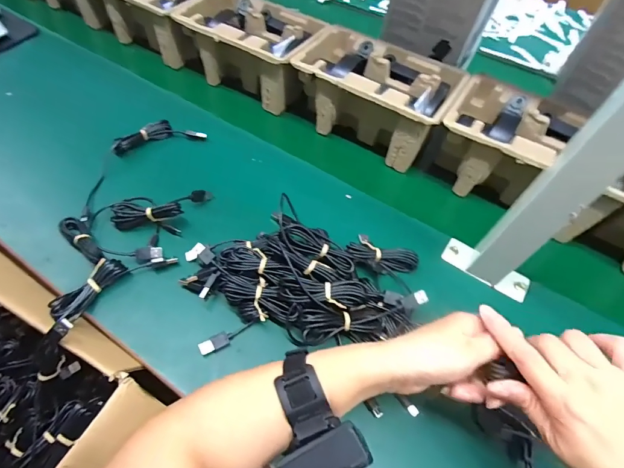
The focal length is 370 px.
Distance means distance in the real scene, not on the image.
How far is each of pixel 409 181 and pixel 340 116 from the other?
14.9 centimetres

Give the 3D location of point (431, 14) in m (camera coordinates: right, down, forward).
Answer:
(0.192, -0.360, 0.625)

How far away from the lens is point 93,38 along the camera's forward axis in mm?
728

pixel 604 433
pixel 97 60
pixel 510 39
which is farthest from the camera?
pixel 510 39

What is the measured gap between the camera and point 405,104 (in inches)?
19.55

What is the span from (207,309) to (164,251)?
90 millimetres

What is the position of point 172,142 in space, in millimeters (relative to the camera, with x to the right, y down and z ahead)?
(-216, -141, 546)

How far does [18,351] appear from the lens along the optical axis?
0.430 meters

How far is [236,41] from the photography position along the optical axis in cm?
53.6

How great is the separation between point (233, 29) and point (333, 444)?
571 mm

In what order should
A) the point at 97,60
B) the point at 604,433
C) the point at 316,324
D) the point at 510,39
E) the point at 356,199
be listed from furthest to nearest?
the point at 510,39 → the point at 97,60 → the point at 356,199 → the point at 316,324 → the point at 604,433

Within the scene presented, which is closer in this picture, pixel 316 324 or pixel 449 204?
pixel 316 324

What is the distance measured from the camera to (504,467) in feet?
1.170

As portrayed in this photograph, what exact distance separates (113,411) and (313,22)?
60.7cm

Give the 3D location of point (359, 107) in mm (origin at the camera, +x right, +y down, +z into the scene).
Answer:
(71, -197, 586)

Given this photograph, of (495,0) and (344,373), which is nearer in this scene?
(344,373)

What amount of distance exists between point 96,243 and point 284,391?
302 mm

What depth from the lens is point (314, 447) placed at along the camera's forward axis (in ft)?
0.934

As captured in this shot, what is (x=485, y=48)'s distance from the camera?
827 mm

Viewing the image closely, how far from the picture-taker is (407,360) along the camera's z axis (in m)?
0.304

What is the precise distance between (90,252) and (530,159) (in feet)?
1.721

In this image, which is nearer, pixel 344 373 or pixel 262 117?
pixel 344 373

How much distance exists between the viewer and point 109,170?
0.508 metres
